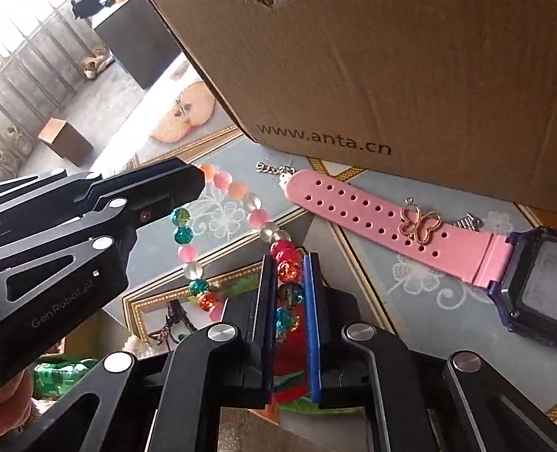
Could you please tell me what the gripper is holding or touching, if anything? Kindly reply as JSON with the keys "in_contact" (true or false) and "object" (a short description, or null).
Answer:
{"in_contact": true, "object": "beaded bracelet"}
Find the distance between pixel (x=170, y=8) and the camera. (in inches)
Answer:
~4.0 inches
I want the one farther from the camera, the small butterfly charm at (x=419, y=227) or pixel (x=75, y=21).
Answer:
Pixel (x=75, y=21)
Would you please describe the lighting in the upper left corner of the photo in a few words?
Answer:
Bright, with strong light
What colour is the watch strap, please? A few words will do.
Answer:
Pink
